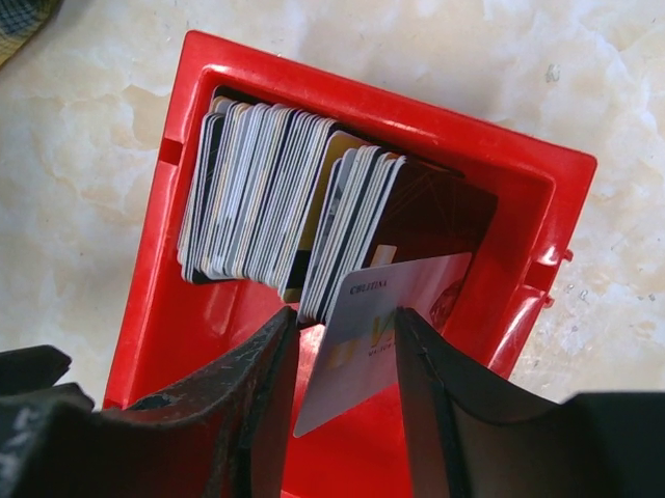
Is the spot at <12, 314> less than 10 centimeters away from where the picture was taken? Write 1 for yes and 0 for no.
0

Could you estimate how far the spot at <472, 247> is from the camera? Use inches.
roughly 6.9 inches

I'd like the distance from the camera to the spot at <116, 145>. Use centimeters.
roughly 22.5 centimeters

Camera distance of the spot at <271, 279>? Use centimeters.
roughly 13.8 centimeters

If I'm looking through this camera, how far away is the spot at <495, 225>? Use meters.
roughly 0.169 meters

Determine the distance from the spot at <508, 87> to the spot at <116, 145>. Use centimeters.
roughly 18.4 centimeters

